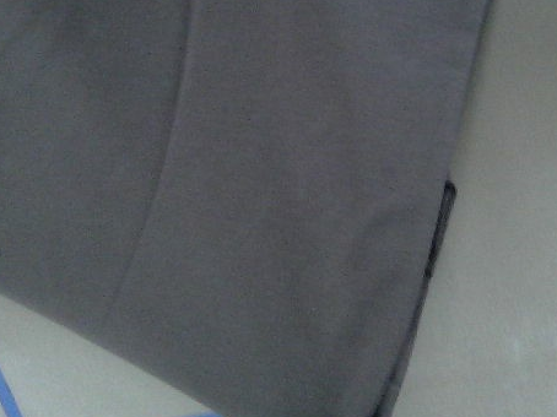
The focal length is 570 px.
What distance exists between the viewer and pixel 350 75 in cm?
24.9

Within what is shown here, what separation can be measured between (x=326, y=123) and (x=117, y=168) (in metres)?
0.11

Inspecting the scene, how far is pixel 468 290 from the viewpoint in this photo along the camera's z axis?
0.822 ft

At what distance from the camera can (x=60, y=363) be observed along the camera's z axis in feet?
1.00

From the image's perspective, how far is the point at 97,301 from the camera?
11.74 inches

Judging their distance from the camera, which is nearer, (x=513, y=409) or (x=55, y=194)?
(x=513, y=409)

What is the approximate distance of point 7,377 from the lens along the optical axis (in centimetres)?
31.9

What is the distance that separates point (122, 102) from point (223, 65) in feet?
0.19

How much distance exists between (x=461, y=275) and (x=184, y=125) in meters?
0.15

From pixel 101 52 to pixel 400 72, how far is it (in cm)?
14.3

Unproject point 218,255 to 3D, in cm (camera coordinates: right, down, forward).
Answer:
(-2.9, 2.3, 27.6)

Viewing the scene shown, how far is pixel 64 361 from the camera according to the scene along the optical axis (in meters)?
0.30

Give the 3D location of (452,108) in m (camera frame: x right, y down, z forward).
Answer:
(0.077, -0.044, 0.248)

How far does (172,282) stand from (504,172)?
0.16 meters

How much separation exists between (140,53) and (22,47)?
2.36 inches

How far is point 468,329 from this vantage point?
255 millimetres

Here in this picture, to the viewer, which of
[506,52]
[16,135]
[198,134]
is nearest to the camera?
[506,52]

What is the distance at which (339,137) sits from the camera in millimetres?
254

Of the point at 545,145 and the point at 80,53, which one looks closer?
the point at 545,145

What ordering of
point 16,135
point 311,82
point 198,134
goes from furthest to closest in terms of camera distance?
point 16,135, point 198,134, point 311,82

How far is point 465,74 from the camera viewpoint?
0.24m

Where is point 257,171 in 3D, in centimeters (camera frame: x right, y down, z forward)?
(-1.0, -1.8, 26.8)

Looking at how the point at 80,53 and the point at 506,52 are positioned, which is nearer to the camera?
the point at 506,52
